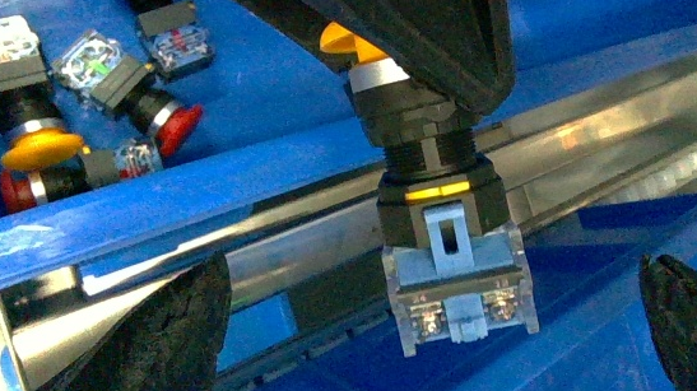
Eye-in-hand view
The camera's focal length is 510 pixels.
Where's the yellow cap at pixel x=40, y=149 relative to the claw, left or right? left
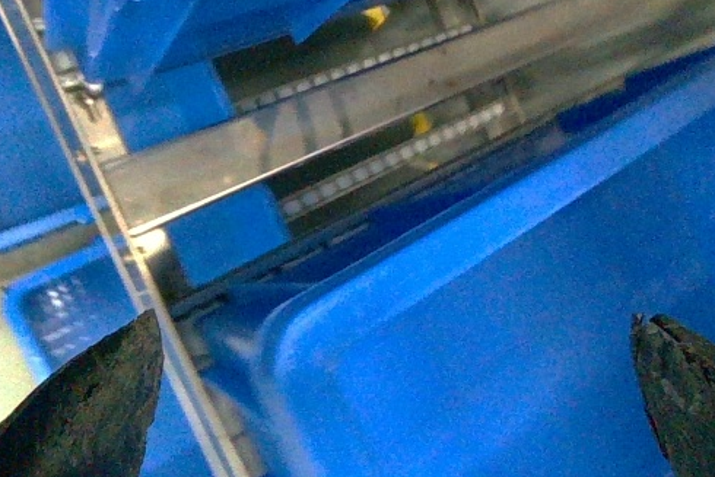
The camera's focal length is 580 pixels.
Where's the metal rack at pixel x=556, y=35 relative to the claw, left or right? right
